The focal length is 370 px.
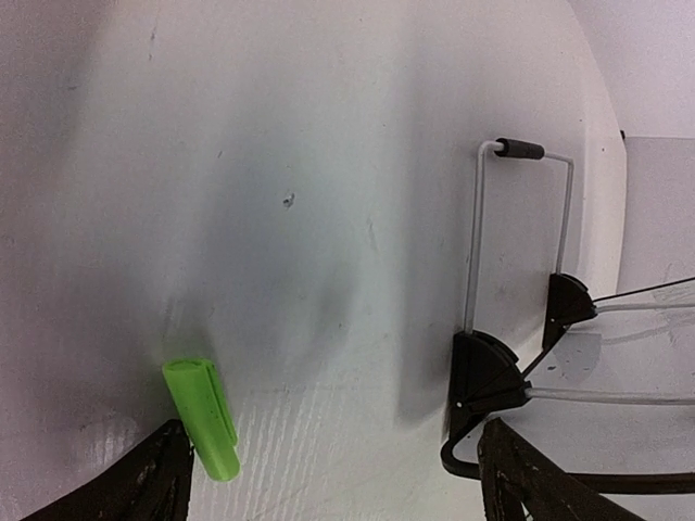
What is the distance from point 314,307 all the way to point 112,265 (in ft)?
0.217

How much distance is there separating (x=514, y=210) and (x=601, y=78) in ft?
1.436

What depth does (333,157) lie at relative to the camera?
0.122 meters

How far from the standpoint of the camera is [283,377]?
11.8 cm

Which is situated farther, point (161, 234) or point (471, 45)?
point (471, 45)

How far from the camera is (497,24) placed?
0.631 ft

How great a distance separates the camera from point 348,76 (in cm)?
12.2

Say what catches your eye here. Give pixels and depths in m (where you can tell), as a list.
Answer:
- wire stand (520, 150)
- green cap (202, 418): 0.090 m

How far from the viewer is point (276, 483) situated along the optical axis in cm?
12.0

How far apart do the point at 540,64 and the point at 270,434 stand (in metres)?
0.312

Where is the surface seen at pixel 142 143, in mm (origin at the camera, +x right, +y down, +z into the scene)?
(-50, -28, 83)

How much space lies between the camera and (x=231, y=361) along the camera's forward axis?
106 mm

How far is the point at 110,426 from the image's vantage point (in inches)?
3.22

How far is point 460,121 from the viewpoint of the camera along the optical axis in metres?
0.169

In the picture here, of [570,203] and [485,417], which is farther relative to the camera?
[570,203]

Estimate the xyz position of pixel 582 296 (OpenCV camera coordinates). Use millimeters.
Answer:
(201, 35, 258)

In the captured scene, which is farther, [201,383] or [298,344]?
[298,344]

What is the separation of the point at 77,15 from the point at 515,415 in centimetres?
22.7
